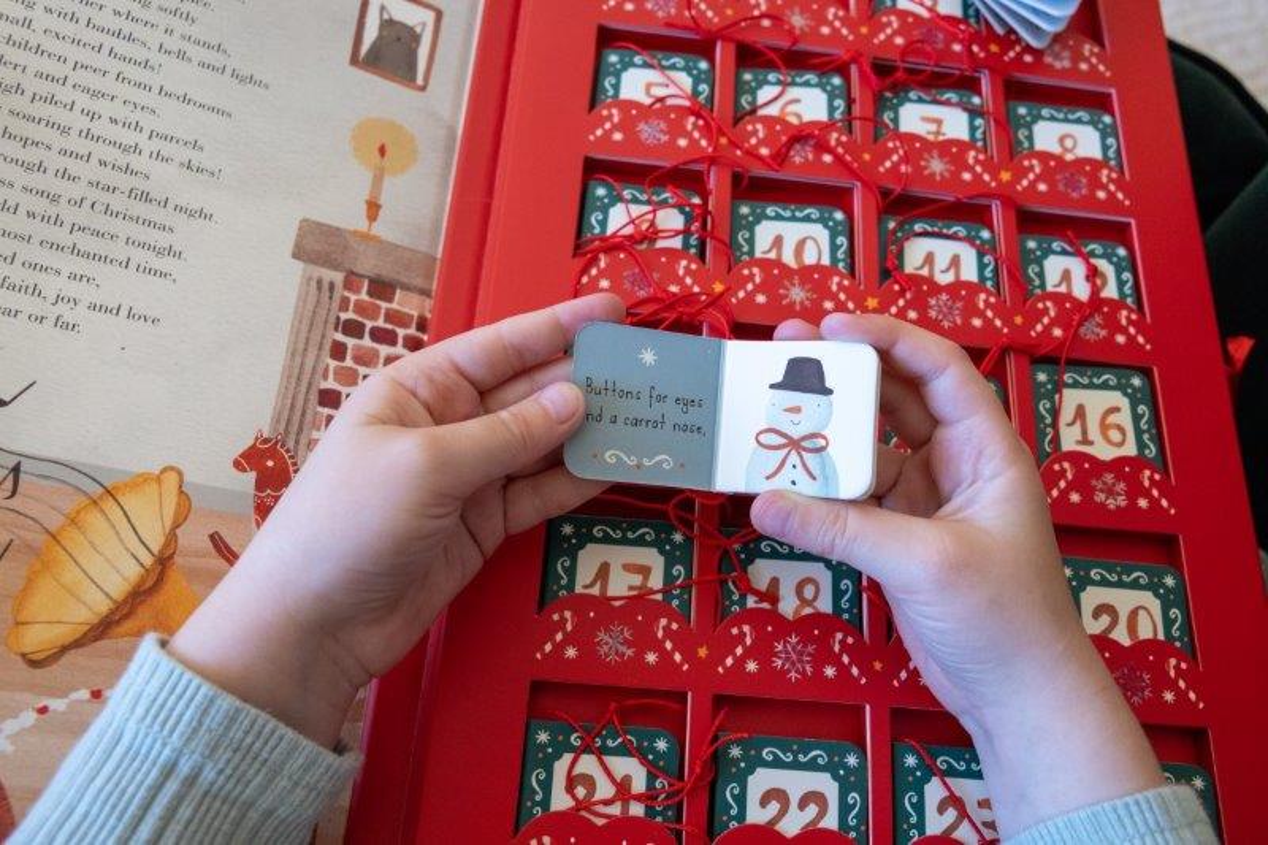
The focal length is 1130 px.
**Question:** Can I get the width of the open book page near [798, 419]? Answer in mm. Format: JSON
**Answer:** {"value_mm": 44}

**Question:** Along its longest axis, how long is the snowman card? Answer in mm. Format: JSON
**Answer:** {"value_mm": 81}

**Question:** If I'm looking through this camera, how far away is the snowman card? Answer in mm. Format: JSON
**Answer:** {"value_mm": 320}

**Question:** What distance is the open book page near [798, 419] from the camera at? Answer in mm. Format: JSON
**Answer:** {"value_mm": 315}

